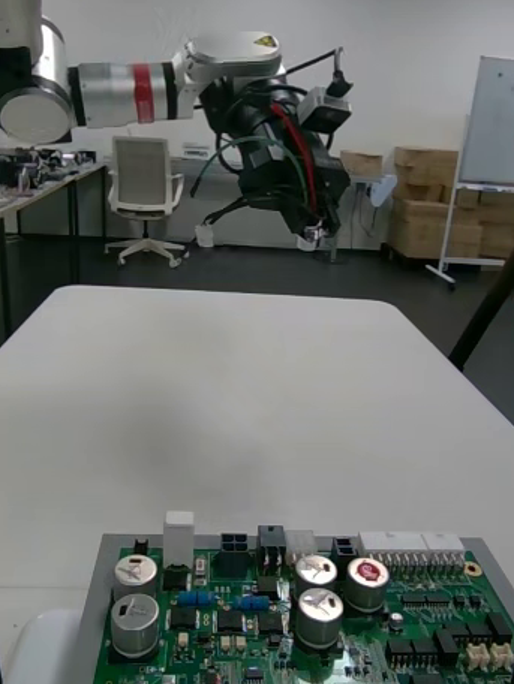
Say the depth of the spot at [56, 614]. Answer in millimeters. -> 279 mm
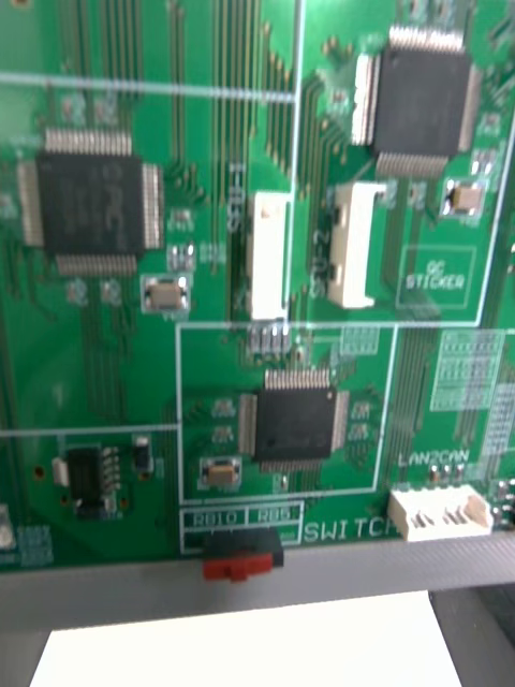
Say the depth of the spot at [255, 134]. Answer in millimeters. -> 41 mm
